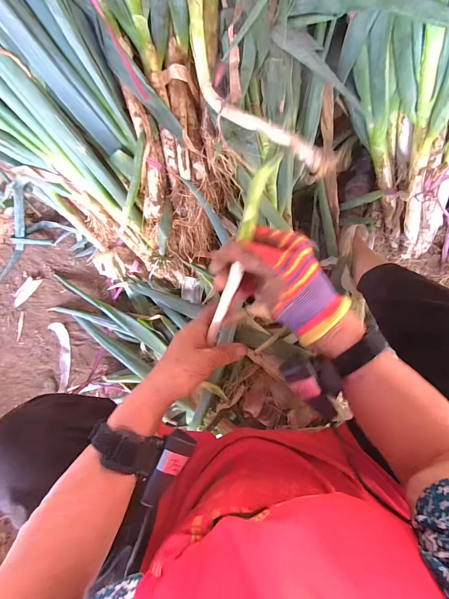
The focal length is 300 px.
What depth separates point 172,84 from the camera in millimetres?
490

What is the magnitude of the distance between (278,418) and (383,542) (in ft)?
1.201

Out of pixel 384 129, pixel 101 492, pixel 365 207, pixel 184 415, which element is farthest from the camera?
pixel 365 207

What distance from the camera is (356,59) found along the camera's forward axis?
48.8 centimetres

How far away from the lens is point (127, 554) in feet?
1.023

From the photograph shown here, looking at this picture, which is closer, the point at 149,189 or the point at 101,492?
the point at 101,492

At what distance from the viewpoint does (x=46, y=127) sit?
1.629 ft

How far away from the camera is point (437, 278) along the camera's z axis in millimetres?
674

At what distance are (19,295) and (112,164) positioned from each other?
1.565ft

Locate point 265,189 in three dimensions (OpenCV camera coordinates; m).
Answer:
(0.076, -0.197, 0.539)

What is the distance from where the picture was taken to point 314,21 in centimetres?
47.4

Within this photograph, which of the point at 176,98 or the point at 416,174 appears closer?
the point at 176,98

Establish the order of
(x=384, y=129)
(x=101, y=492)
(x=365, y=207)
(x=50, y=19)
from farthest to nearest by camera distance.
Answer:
(x=365, y=207) → (x=384, y=129) → (x=50, y=19) → (x=101, y=492)

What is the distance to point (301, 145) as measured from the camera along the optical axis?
423 mm

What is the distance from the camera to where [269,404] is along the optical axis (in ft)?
1.877

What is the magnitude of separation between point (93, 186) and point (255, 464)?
0.530 metres

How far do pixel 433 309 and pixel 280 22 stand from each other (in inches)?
19.08

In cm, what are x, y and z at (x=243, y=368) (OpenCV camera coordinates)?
(3.9, 13.6, 58.8)

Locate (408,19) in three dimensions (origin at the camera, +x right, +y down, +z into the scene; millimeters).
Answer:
(270, -410, 433)

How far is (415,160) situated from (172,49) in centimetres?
45.9

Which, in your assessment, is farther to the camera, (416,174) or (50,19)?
(416,174)

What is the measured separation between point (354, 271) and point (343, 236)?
0.268 ft

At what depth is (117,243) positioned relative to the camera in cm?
70.2
